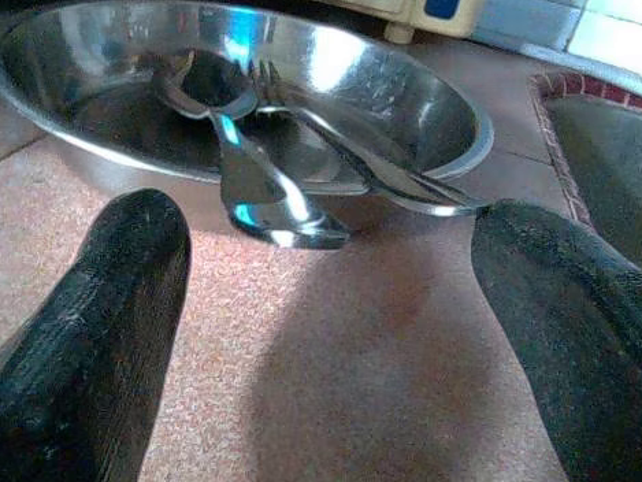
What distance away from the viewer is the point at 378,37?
1.143 feet

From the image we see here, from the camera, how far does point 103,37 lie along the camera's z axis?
20.6 centimetres

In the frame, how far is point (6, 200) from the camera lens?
0.494 feet

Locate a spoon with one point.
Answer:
(237, 147)

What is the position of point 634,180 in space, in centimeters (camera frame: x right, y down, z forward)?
(23.7, -4.6, 41.4)

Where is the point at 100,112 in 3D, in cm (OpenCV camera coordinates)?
(-7.9, -4.6, 19.1)

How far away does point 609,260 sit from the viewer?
0.249ft

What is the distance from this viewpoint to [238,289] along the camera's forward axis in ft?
0.468

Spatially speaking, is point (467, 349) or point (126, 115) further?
point (126, 115)

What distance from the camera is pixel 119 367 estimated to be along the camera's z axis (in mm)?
68

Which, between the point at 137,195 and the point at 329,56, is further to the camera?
the point at 329,56

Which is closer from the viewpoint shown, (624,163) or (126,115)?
(126,115)

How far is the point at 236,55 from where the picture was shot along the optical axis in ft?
0.784

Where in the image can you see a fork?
(349, 149)

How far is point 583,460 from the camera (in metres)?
0.074

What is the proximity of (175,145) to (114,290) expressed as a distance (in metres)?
0.126

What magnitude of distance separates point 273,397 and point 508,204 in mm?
63

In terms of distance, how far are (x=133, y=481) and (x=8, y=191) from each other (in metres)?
0.113

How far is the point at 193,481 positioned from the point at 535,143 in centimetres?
23.5
